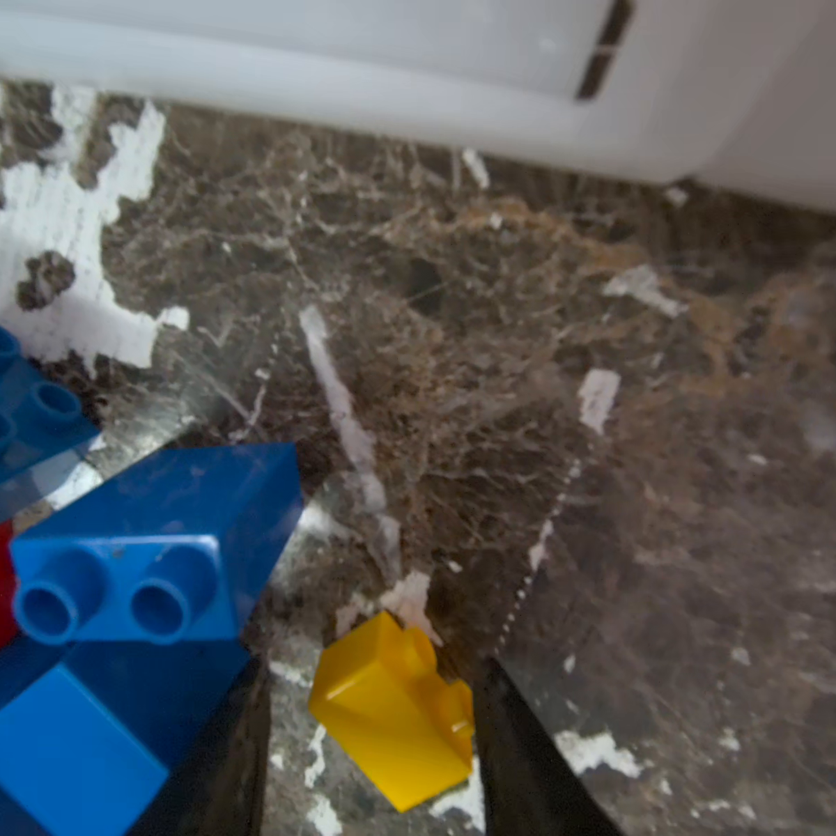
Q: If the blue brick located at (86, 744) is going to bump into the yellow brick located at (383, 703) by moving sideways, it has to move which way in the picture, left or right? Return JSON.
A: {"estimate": "right"}
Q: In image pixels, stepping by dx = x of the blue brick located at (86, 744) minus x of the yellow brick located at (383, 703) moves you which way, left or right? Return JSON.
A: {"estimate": "left"}
